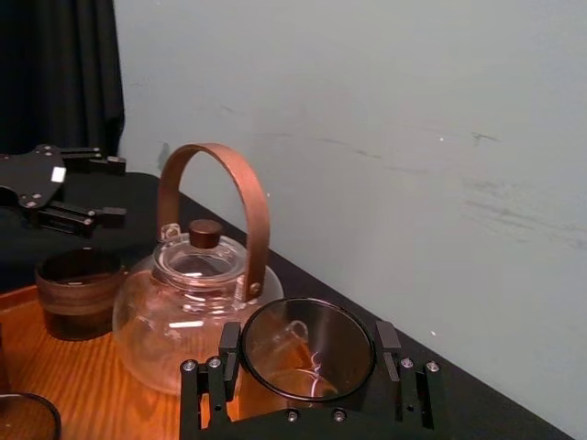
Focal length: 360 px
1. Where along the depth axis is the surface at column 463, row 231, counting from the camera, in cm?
I'd estimate 35.7 cm.
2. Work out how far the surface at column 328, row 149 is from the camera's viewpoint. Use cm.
It's about 46.4 cm away.
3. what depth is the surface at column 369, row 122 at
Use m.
The depth is 0.413 m.
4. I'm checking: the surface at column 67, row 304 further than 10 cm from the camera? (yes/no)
yes
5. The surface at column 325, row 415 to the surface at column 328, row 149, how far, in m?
Roughly 0.379 m in a straight line.
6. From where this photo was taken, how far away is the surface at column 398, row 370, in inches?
It's roughly 6.1 in from the lens.
